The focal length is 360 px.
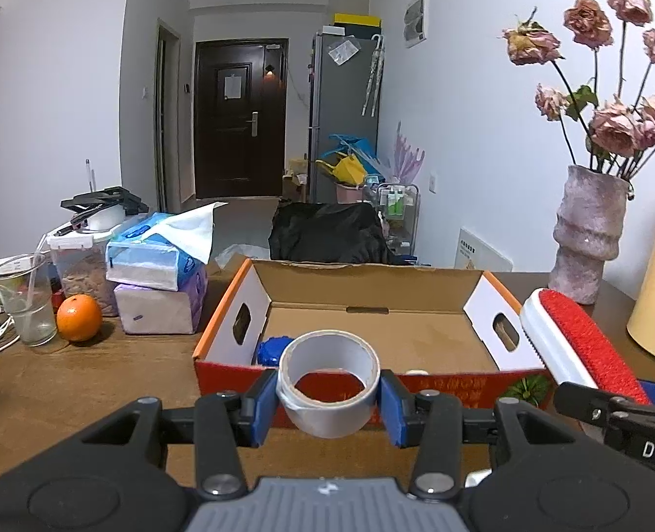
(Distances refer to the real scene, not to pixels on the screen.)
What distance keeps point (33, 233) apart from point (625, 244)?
3.48 metres

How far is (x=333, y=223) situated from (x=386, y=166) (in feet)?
4.29

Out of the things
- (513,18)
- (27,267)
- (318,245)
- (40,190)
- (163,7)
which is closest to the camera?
(27,267)

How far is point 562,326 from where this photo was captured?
0.19 meters

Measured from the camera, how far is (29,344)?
360mm

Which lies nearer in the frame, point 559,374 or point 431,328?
point 559,374

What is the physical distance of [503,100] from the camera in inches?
46.09

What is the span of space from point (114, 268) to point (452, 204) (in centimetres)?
155.6

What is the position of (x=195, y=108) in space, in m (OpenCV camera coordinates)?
(-1.659, -2.007, 4.108)

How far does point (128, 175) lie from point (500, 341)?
2.80m

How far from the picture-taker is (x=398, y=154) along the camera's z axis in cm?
240.1

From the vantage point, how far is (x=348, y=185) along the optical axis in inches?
102.81

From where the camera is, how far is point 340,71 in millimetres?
2675

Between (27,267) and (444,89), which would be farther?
(444,89)

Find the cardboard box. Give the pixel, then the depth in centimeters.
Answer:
(473, 387), 27.3 centimeters

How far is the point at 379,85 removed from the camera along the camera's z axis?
2.75 m

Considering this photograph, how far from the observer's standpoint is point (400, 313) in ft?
1.62

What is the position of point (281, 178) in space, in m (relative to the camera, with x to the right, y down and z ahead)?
(-0.595, -1.137, 4.624)
